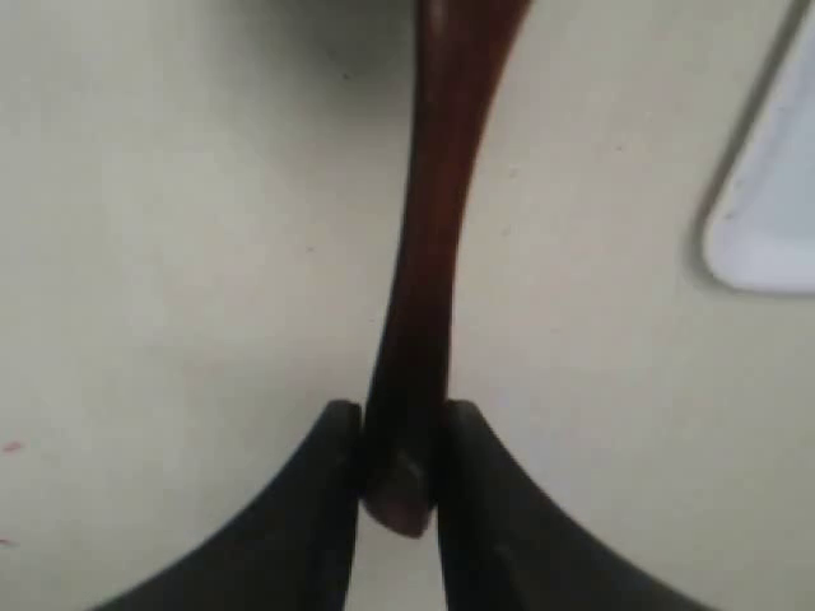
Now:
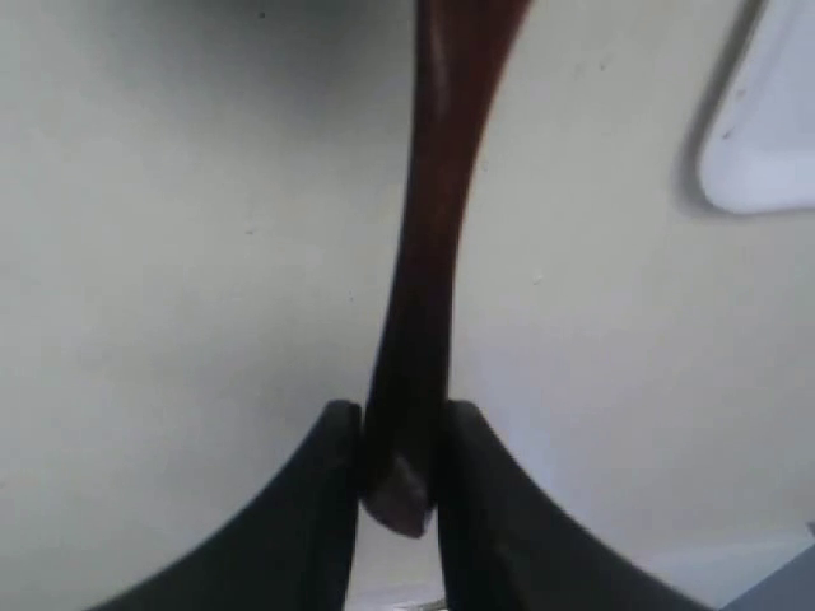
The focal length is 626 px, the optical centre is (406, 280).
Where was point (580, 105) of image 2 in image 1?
[600, 178]
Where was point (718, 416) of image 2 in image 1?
[726, 492]
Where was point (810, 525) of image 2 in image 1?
out of view
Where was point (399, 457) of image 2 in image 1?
moved
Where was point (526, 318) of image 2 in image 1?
[543, 365]
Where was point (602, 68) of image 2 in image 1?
[621, 149]
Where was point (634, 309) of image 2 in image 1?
[645, 370]
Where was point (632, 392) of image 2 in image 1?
[640, 454]
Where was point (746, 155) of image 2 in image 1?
[748, 237]
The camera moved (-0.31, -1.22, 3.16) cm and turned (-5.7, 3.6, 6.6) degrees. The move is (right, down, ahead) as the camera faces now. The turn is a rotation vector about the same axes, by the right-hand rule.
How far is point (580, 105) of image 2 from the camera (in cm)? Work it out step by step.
Match in image 1: (600, 178)
Lens distortion: small
With the camera's turn undone = (600, 178) rotated by (5.7, -3.6, -6.6) degrees = (545, 95)
Parallax in x = 545 - 580 = -35 px
Pixels from centre = 545 - 406 = 139 px
Depth = (focal length * move right - pixels from centre * move ahead) / parallax = (626 * (-0.31) - 139 * 3.16) / (-35) = (-194.06 - 439.24) / (-35) = -633.3 / (-35) = 18.1 cm
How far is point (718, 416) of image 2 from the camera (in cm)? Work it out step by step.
Match in image 1: (726, 492)
Lens distortion: small
With the camera's turn undone = (726, 492) rotated by (5.7, -3.6, -6.6) degrees = (688, 386)
Parallax in x = 688 - 718 = -30 px
Pixels from centre = 688 - 406 = 282 px
Depth = (focal length * move right - pixels from centre * move ahead) / parallax = (626 * (-0.31) - 282 * 3.16) / (-30) = (-194.06 - 891.12) / (-30) = -1085.18 / (-30) = 36.2 cm
